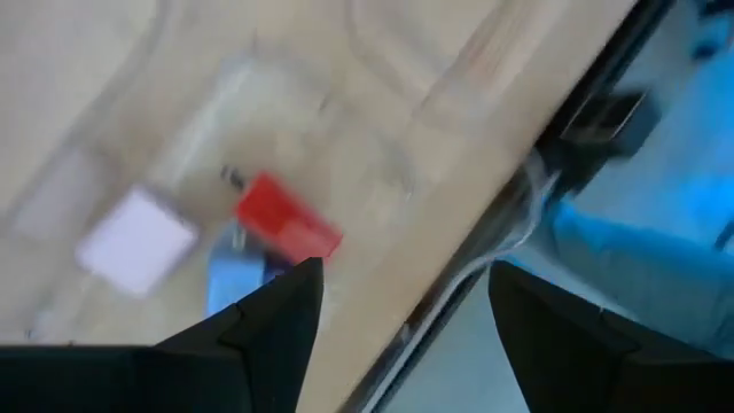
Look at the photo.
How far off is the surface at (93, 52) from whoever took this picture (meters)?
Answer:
0.194
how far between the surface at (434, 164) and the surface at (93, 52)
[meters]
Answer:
0.212
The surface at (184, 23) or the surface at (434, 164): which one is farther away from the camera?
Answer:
surface at (434, 164)
